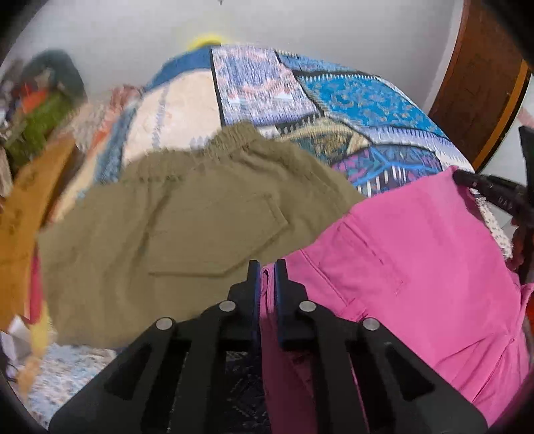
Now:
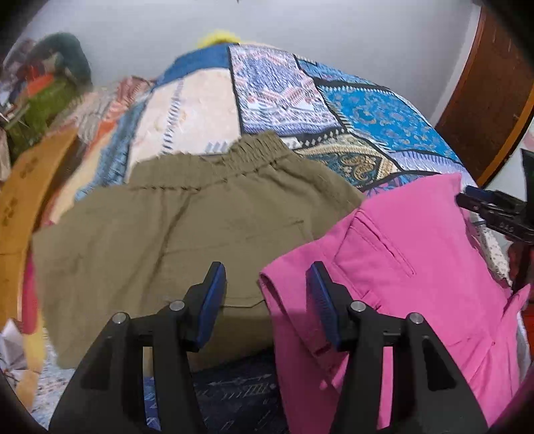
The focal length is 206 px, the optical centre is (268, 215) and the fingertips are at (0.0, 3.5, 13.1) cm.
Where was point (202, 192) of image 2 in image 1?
[182, 179]
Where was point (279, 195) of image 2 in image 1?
[250, 175]
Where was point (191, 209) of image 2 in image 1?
[172, 195]
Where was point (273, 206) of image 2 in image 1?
[244, 184]
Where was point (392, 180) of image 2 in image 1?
[362, 153]
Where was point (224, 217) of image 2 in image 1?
[200, 198]
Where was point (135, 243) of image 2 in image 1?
[124, 229]
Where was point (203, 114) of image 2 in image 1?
[187, 113]
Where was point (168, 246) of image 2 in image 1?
[153, 230]
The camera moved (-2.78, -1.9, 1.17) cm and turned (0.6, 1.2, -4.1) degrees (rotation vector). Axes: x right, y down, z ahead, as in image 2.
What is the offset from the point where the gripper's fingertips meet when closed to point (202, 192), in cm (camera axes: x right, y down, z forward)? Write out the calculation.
In image 1: (182, 179)
Lens distortion: too large to triangulate
Depth by eye: about 18.3 cm
Right of the camera: about -6.1 cm
Down from the camera: about -2.1 cm
From the fingertips = (right, down, depth) - fingertips = (-6.1, -2.1, 18.3) - (0.0, 3.5, 13.1) = (-6.1, -5.6, 5.2) cm
Is that point where the fingertips would close? no
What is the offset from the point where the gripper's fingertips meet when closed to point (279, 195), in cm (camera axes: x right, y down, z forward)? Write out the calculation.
In image 1: (250, 175)
Lens distortion: small
With the camera's turn undone = (250, 175) rotated by (-0.6, -1.2, 4.1) degrees = (249, 176)
Shift in x = 249 - 279 = -30 px
Pixels from centre = 249 - 268 = -19 px
Depth = (focal length * move right - pixels from centre * move ahead) / shift = (206 * (-2.78) - (-19) * 1.17) / (-30) = (-572.68 - (-22.23)) / (-30) = -550.45 / (-30) = 18.3 cm
Right of the camera = (x - centre x) * depth / focal length = (279 - 268) * 18.3 / 206 = 1.0 cm
Down from the camera = (y - centre y) * depth / focal length = (195 - 215) * 18.3 / 206 = -1.8 cm
From the fingertips = (right, down, depth) - fingertips = (1.0, -1.8, 18.3) - (0.0, 3.5, 13.1) = (1.0, -5.3, 5.2) cm
Is that point where the fingertips would close? no
